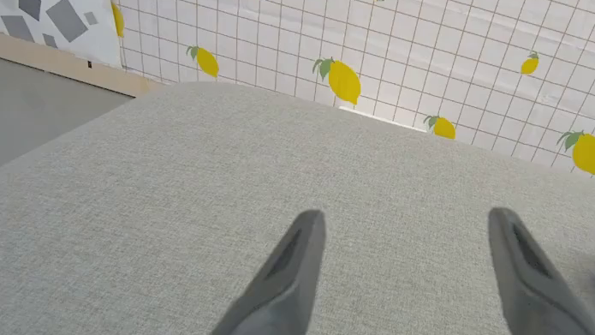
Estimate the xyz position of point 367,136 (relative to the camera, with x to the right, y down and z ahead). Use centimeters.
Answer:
(6.9, -3.2, 41.8)

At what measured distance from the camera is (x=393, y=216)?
30.5 cm

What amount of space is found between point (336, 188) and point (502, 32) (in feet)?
2.071

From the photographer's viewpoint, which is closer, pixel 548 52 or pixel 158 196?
pixel 158 196

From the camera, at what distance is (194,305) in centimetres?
23.8

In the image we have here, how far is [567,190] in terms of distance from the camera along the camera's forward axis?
0.365 metres

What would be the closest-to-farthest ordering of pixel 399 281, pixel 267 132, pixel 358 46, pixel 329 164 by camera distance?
pixel 399 281 → pixel 329 164 → pixel 267 132 → pixel 358 46

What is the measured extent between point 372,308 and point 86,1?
1072 mm

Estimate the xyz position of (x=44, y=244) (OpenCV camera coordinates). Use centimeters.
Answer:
(-14.6, 4.6, 27.7)

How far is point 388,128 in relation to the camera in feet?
1.483

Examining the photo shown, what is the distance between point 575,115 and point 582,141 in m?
0.064

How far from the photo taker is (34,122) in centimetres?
103.3

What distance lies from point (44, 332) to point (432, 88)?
2.625ft

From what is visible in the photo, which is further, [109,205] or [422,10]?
[422,10]

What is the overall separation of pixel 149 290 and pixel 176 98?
0.853 ft

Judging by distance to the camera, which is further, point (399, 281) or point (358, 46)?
point (358, 46)

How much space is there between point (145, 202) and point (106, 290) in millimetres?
76

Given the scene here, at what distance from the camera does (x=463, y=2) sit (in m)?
0.772

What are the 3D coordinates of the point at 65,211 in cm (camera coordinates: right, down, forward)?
(-14.6, 2.9, 30.3)

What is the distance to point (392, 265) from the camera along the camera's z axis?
263 millimetres

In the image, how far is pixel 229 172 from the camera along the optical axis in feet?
1.125

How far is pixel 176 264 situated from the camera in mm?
263

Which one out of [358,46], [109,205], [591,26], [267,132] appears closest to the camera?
[109,205]
